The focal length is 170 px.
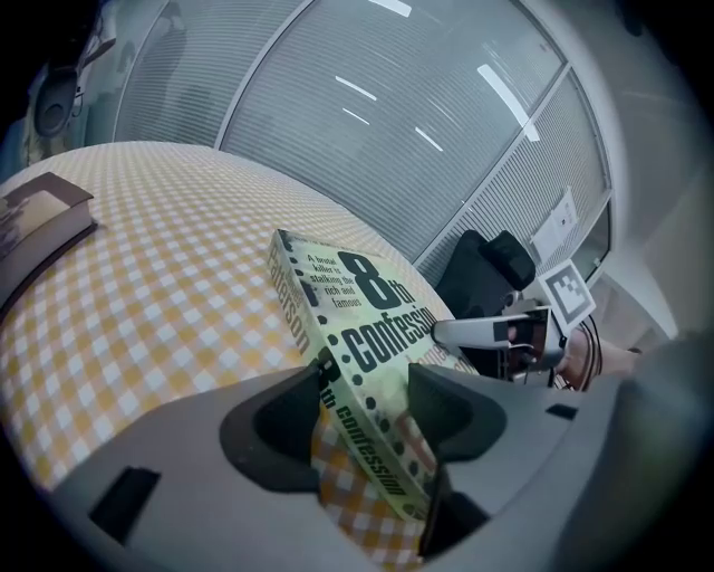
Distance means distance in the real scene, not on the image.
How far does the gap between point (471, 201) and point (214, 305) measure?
2.992ft

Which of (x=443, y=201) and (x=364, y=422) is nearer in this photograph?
(x=364, y=422)

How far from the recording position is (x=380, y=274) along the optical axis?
216mm

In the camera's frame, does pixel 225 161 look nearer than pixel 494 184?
Yes

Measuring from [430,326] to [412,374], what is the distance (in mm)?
116

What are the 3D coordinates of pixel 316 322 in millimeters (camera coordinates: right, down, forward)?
(-30, 26, 113)

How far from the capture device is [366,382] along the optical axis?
3.39 inches

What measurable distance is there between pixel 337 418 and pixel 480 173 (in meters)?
0.934

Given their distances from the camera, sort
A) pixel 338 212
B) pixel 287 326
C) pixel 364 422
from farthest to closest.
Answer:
1. pixel 338 212
2. pixel 287 326
3. pixel 364 422

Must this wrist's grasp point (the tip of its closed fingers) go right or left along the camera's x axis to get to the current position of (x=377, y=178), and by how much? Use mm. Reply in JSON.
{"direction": "right", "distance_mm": 65}

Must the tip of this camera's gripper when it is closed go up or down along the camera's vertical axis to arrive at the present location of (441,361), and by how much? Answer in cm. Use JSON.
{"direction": "down", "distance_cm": 2.2}

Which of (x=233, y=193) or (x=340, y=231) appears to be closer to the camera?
(x=233, y=193)

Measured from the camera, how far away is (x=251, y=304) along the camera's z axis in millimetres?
121

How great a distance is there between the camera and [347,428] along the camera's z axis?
2.99 inches

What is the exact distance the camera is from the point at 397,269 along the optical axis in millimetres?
388

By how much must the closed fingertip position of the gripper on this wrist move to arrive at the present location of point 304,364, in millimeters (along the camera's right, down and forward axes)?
(-48, 3, 1)

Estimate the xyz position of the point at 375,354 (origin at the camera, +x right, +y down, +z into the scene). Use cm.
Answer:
(1.0, 4.4, 10.2)

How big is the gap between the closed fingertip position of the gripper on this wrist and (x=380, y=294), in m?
0.082

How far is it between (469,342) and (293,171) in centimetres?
77.0

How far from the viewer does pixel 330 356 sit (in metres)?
0.097

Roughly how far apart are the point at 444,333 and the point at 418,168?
2.272 ft

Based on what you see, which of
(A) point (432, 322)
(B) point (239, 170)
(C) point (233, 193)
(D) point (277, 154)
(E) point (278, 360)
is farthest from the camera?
(D) point (277, 154)

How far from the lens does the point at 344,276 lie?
0.161 metres

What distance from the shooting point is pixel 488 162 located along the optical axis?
0.540 m

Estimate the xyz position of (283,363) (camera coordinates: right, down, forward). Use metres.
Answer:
(-0.052, 0.054, 0.104)

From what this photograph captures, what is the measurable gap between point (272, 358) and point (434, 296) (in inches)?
15.71

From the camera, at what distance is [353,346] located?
0.099 m
